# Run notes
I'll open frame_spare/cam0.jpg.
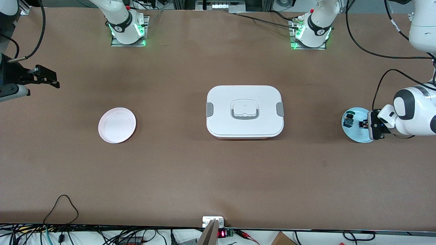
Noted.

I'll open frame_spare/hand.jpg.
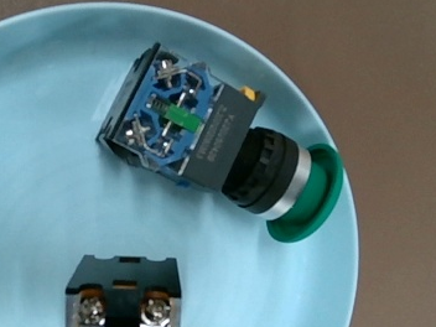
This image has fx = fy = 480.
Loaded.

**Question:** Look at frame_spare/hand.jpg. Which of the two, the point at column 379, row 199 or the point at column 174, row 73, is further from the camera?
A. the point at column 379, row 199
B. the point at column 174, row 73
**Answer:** A.

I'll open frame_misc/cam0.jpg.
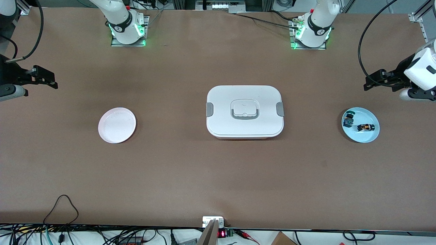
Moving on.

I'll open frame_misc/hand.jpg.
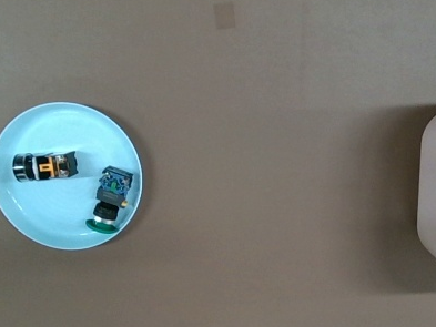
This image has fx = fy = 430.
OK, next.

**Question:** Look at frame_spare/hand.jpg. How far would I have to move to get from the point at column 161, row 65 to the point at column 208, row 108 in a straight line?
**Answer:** 0.8 inches.

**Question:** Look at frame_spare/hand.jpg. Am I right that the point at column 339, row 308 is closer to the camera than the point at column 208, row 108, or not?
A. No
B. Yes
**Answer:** A.

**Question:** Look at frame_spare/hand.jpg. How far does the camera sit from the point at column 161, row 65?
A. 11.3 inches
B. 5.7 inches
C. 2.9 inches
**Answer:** B.

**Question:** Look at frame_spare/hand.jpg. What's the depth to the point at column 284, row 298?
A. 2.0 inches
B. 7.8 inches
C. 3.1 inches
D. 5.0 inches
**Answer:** B.

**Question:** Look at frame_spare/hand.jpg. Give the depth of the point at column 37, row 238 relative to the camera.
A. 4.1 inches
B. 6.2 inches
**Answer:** B.

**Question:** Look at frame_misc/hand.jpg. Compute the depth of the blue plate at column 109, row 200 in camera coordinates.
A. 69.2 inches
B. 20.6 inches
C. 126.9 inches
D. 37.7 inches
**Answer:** B.

